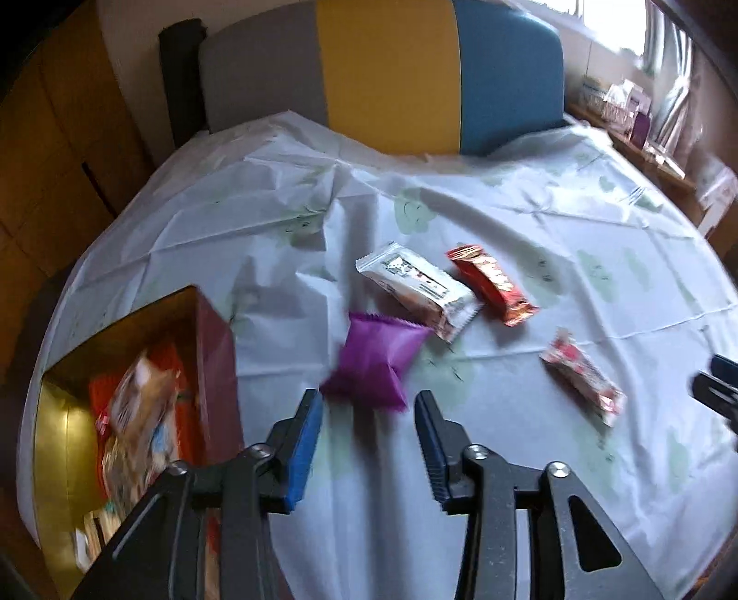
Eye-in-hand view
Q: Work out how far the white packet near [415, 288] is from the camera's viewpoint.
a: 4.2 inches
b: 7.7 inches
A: b: 7.7 inches
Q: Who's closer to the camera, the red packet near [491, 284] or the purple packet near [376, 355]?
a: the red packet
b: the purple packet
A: b: the purple packet
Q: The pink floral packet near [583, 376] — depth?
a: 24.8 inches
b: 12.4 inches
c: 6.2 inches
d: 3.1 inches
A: c: 6.2 inches
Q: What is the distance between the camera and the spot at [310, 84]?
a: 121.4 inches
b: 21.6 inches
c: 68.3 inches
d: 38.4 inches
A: b: 21.6 inches
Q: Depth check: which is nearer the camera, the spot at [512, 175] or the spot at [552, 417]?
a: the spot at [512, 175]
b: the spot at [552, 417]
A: b: the spot at [552, 417]
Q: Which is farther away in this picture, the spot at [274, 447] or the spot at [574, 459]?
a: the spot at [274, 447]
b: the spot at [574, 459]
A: b: the spot at [574, 459]
